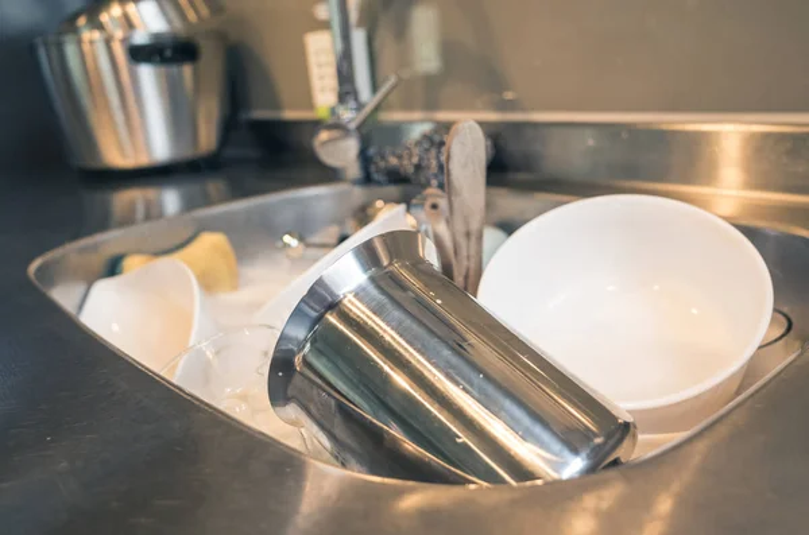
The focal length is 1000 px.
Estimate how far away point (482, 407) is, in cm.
49.3
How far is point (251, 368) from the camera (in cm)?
63.9
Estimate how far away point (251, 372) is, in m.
0.638
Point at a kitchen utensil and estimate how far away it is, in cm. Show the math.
Location: (430, 376)
Opposite edges: (290, 317), (627, 457)
Size in the image = √((627 - 290)² + (457 - 317)²) = 365 px
Physical size ≈ 18.6 cm
Depth = focal length · physical size / size in the image = 1000 · 18.6 / 365 = 51.0 cm
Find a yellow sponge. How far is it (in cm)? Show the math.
Location: (200, 262)
Opposite edges: (124, 256), (237, 266)
Size in the image = √((237 - 124)² + (266 - 256)²) = 113 px
Physical size ≈ 9.8 cm
Depth = focal length · physical size / size in the image = 1000 · 9.8 / 113 = 86.7 cm
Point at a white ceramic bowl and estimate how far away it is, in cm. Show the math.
Location: (638, 303)
Opposite edges: (498, 252), (757, 347)
Size in the image = √((757 - 498)² + (347 - 252)²) = 276 px
Physical size ≈ 19.4 cm
Depth = focal length · physical size / size in the image = 1000 · 19.4 / 276 = 70.3 cm
